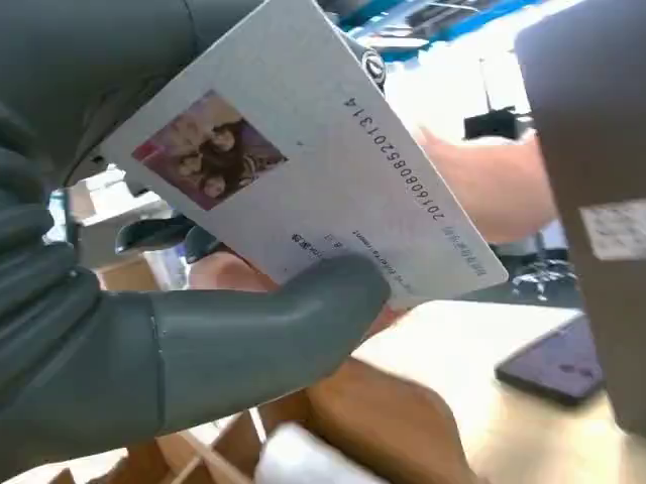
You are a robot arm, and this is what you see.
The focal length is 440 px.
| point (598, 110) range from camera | 181 mm |
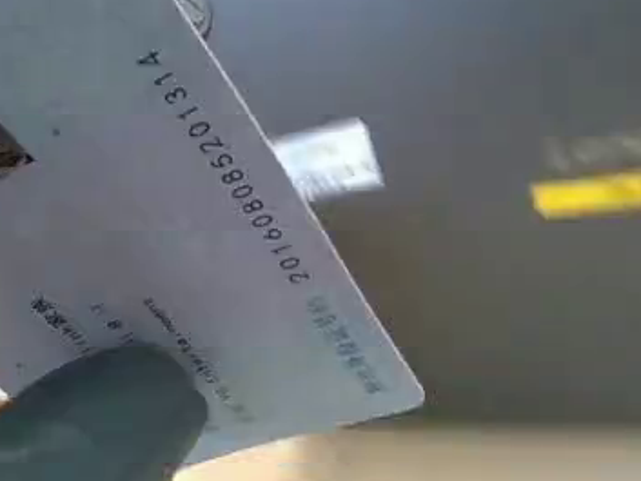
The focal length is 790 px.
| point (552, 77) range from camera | 321 mm |
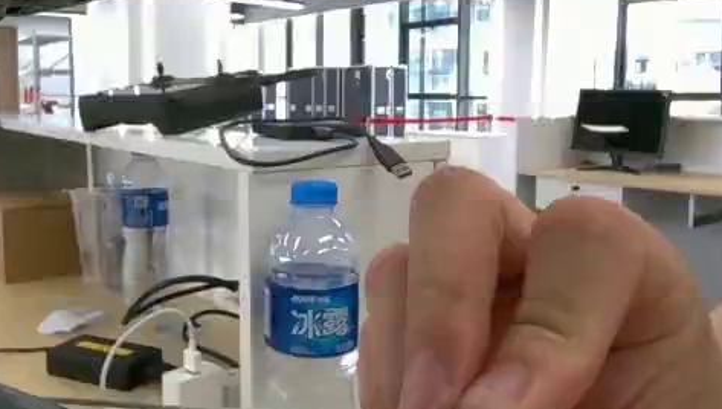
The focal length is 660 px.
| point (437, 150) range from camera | 568 mm |
